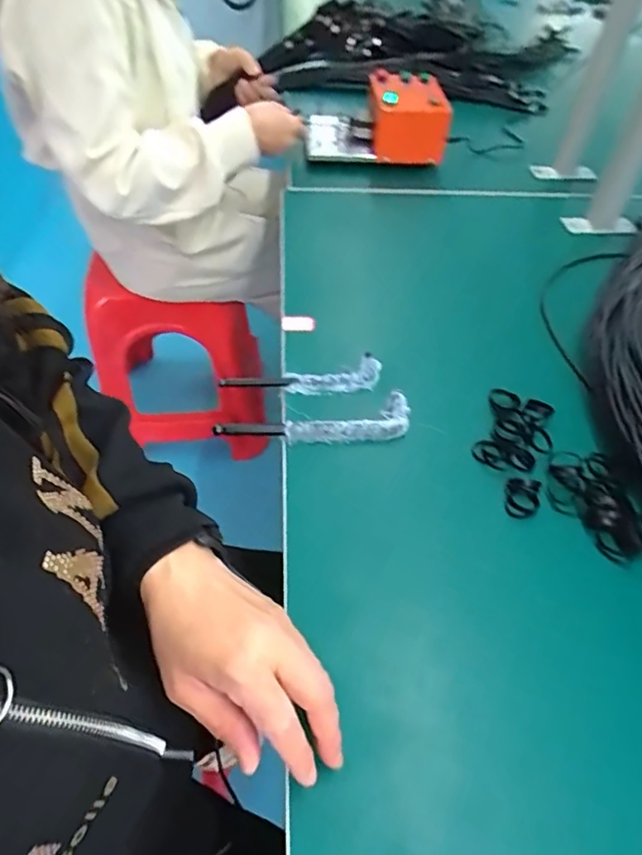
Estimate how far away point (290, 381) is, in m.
0.527
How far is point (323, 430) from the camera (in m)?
0.491
